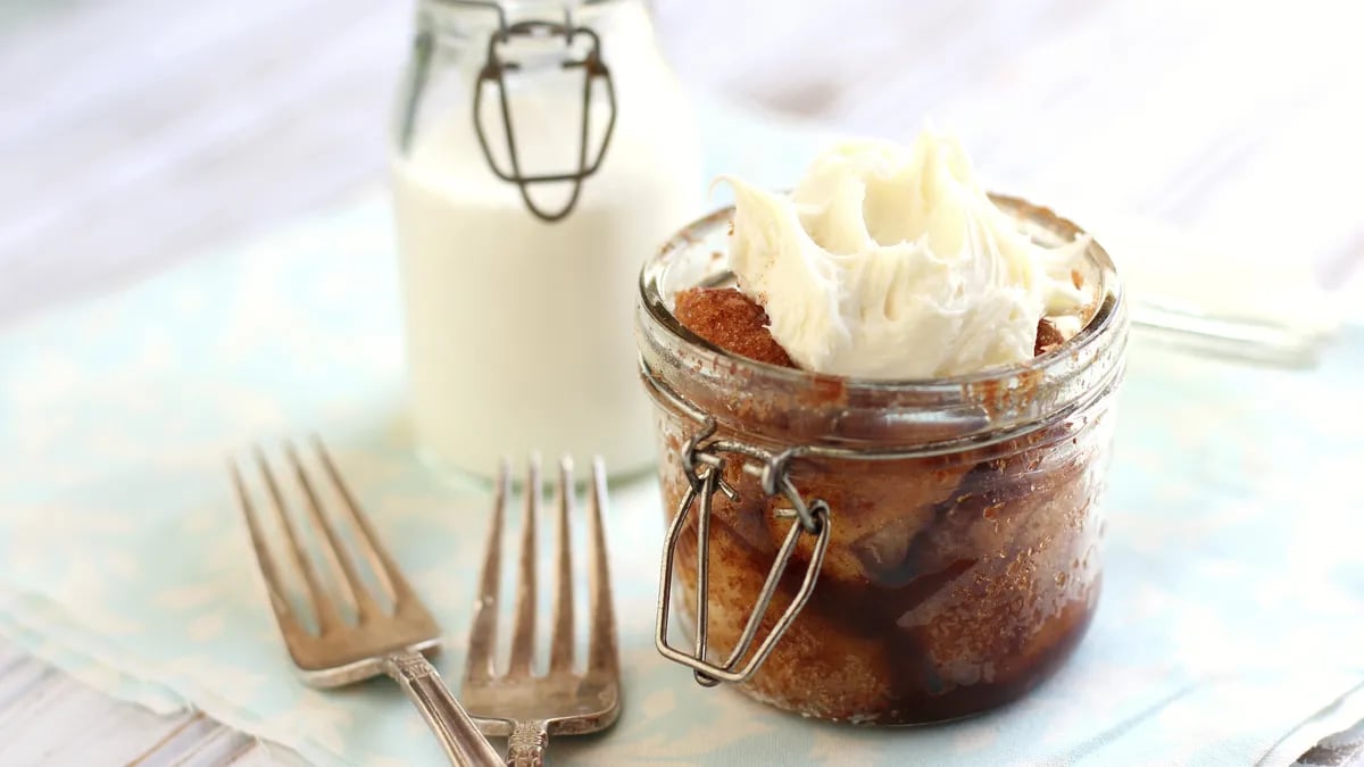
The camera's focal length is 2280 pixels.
What is the longest dimension of the metal clasp on jar @ [701, 501]? Report lengths in mm. Answer in a sentence.
Answer:
The actual length of the metal clasp on jar @ [701, 501] is close to 49 mm.
The jar rim is bigger or the whipped cream swirl is bigger? Answer in a sentence.
Answer:
Setting the jar rim against the whipped cream swirl, the bigger one is the jar rim.
Compared to 10 mm, is the metal clasp on jar @ [701, 501] wider? Yes or no?
Answer:
yes
